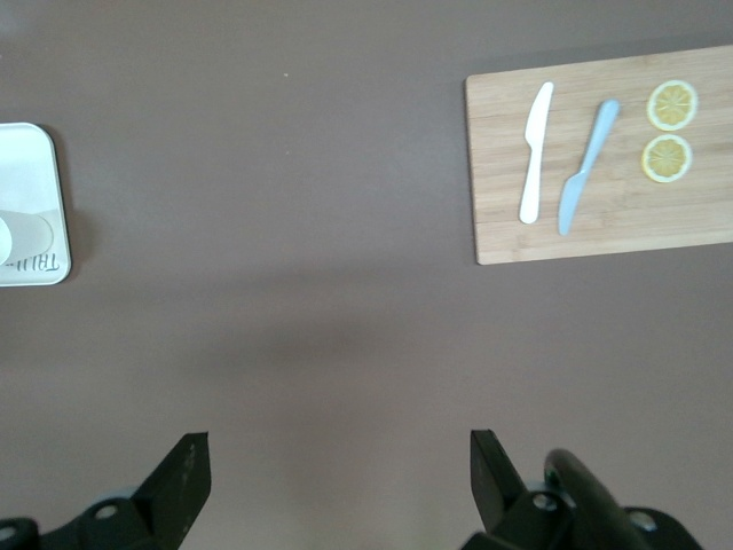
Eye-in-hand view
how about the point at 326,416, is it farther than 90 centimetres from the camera no
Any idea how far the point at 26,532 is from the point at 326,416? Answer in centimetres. 56.4
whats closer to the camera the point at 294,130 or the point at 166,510 point at 166,510
